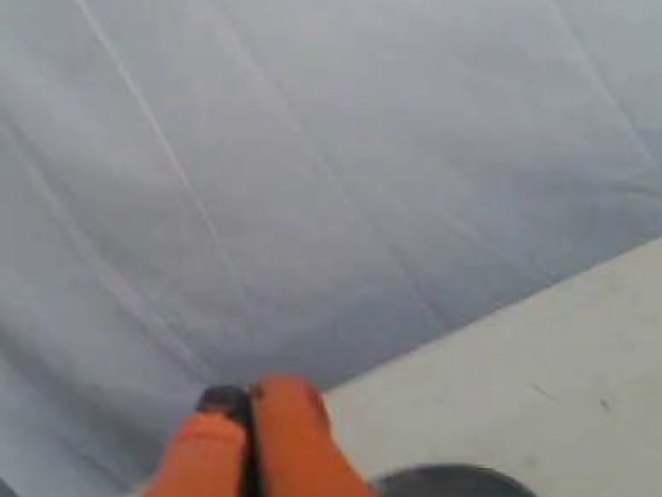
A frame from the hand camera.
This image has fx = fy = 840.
What's the distance from my viewpoint to the spot at (601, 173)? (Unit: centimetres) Just the number.

70

Is the spot at (642, 349) more in the foreground than the spot at (367, 169)?

yes

If I drew a straight line from the spot at (367, 169) to the spot at (642, 349), how long would it be? (Unit: centimetres) Just the number.

26

camera to the spot at (348, 233) distance pls
(Unit: centimetres) Just the number.

74

need distance the spot at (348, 233) to the spot at (601, 173)
(Unit: centimetres) Just the number.

21

Find the depth of the spot at (541, 253). (Unit: centimetres) Just the number.

73

Estimate the distance from the camera to the spot at (89, 219). (Unit: centimetres) Just the number.

74

What's the camera depth reading for the spot at (33, 45)? (Unit: centimetres) Just the number.

67

